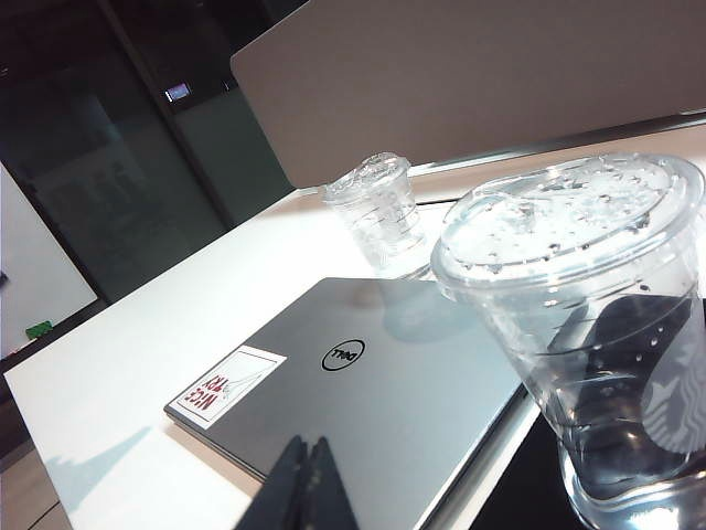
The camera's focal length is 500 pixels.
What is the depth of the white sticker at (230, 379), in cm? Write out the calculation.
Actual span: about 9.0 cm
Opposite edges: (187, 417), (263, 351)
Apparent span = sqrt((263 - 187)^2 + (417 - 351)^2) = 101 px
Depth = focal length * actual span / apparent span = 500 * 9.0 / 101 = 44.6 cm
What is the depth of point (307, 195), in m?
1.221
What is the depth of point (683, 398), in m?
0.172
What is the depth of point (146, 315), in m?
0.895
